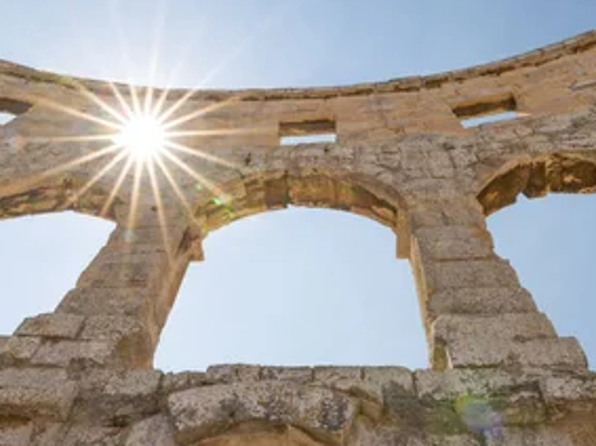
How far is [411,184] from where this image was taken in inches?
304

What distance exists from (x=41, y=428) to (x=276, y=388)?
1.36 m

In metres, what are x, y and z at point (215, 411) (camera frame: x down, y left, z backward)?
(1.02, 0.45, -4.01)

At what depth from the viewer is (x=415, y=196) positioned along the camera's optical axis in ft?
24.4

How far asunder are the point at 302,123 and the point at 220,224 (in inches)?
110

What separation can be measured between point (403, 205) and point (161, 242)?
7.93 ft

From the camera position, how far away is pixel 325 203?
848cm

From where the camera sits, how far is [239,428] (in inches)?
156

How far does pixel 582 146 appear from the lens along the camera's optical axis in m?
7.96

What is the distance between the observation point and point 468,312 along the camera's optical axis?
17.5 ft

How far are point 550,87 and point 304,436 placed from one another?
7676 mm

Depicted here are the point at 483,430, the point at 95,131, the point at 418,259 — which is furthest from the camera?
the point at 95,131

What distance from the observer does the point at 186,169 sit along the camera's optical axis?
854 cm

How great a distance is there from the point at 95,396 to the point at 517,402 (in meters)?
2.41

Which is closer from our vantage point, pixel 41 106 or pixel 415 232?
pixel 415 232

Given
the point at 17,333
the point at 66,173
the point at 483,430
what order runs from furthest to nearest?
the point at 66,173 > the point at 17,333 > the point at 483,430

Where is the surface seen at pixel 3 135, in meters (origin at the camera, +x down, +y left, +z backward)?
(-1.09, 3.67, -9.17)

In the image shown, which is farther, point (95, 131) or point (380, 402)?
point (95, 131)

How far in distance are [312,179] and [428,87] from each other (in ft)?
11.4

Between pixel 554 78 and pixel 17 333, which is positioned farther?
pixel 554 78

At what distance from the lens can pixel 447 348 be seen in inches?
192

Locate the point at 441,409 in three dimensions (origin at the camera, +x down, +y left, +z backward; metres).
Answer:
(1.03, -0.79, -4.11)

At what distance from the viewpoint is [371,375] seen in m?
4.37
